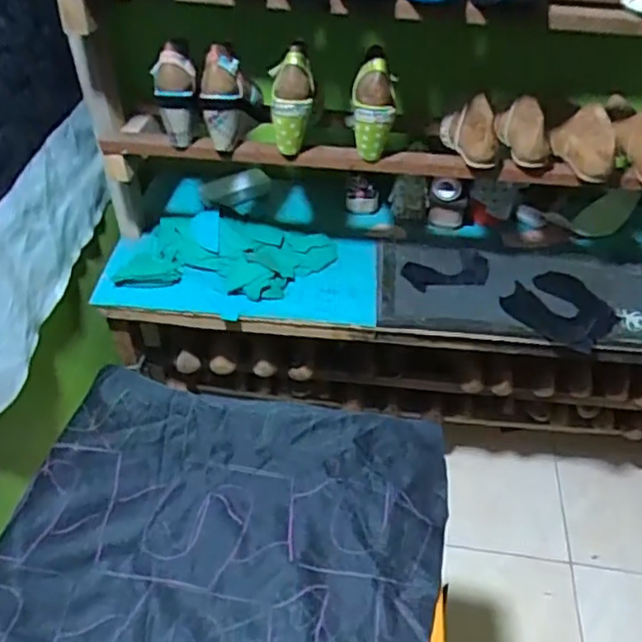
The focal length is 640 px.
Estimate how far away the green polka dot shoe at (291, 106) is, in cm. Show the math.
Opposite edges: (289, 46), (296, 155)
Actual size parallel to the image plane ≈ 17.8 cm
Size in pixels = √((296 - 289)² + (155 - 46)²) = 109 px
Distance = focal length × actual size / size in pixels = 640 × 17.8 / 109 = 104.5 cm
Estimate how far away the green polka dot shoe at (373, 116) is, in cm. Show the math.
Opposite edges: (374, 57), (373, 162)
Actual size parallel to the image plane ≈ 17.2 cm
Size in pixels = √((374 - 373)² + (162 - 57)²) = 105 px
Distance = focal length × actual size / size in pixels = 640 × 17.2 / 105 = 104.8 cm
